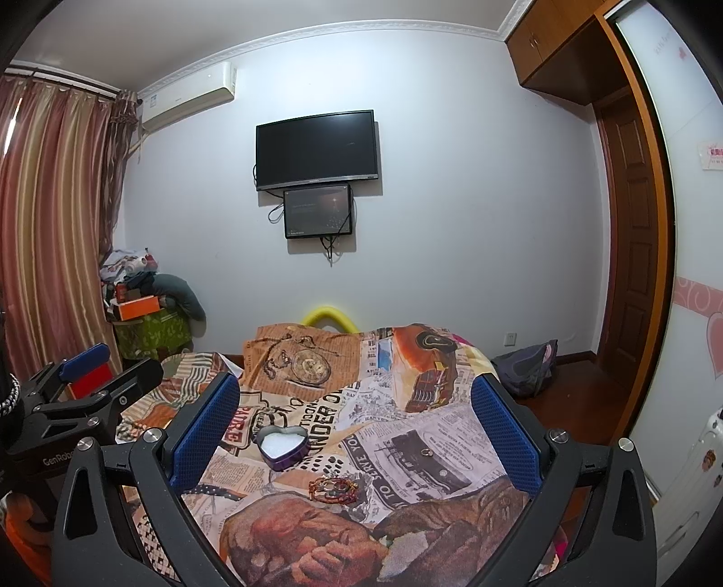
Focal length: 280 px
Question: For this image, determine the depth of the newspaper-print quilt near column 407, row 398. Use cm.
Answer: 65.2 centimetres

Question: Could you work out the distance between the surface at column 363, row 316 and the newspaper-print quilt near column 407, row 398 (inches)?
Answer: 42.8 inches

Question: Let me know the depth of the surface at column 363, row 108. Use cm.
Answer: 143.1 centimetres

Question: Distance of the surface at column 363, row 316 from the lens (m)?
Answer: 1.727 metres

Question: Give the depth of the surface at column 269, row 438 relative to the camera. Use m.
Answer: 0.482 metres

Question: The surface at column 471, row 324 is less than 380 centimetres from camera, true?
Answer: Yes

